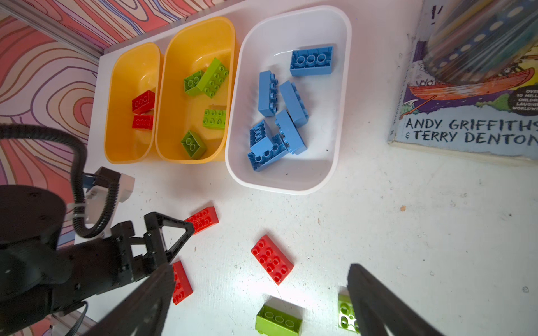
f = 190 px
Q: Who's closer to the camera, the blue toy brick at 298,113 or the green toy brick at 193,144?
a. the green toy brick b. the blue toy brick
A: b
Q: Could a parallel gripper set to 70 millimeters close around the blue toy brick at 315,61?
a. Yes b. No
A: a
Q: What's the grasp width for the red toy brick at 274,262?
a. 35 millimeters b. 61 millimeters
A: a
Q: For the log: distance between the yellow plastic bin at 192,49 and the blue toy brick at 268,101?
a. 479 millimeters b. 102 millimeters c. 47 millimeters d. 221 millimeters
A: d
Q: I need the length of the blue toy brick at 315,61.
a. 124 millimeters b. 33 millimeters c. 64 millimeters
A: c
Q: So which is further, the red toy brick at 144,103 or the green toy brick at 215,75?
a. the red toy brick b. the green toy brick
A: a
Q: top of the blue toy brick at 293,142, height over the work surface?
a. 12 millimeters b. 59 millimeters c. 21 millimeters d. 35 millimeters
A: d
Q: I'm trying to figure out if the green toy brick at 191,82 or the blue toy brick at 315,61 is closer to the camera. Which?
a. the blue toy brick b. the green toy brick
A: a
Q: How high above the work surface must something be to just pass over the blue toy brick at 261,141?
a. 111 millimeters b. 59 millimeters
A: b
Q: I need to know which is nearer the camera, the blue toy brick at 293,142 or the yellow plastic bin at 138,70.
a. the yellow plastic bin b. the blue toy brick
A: b
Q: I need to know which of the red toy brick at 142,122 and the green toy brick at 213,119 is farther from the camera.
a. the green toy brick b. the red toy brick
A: b
